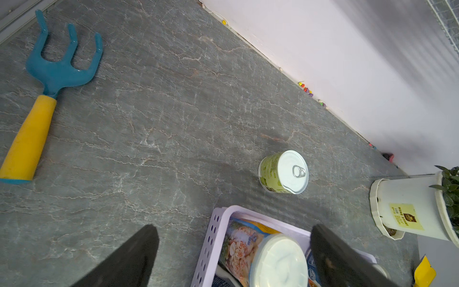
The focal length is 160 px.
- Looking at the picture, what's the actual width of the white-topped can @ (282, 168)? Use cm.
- 9.5 centimetres
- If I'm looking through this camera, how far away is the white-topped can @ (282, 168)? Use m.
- 0.290 metres
